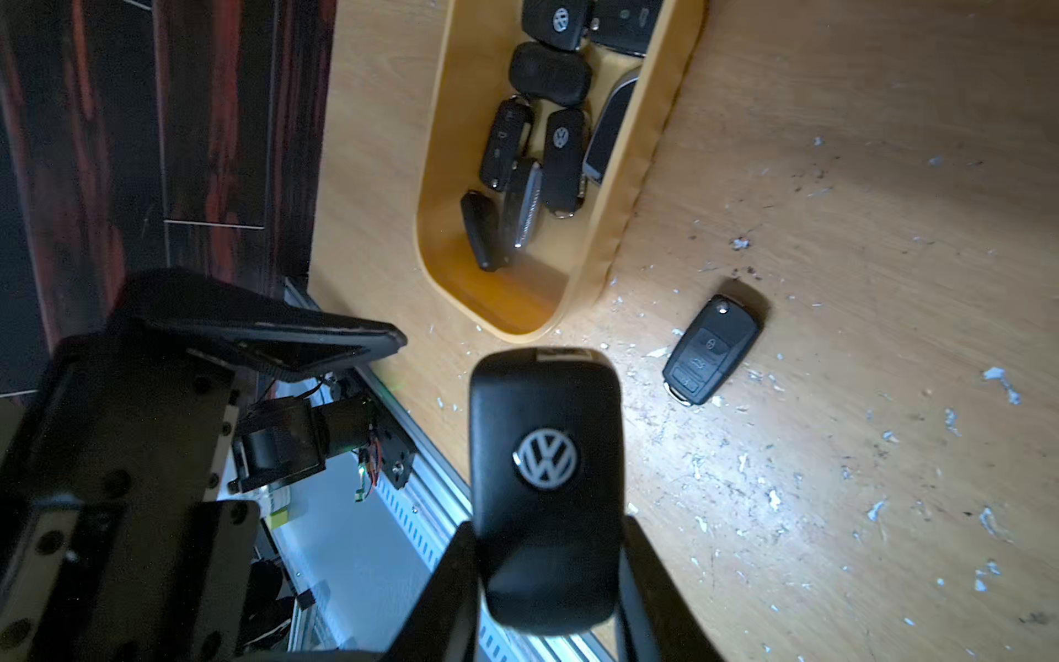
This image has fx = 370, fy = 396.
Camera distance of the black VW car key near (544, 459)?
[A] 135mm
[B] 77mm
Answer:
B
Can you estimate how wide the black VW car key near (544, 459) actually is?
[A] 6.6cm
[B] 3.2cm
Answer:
B
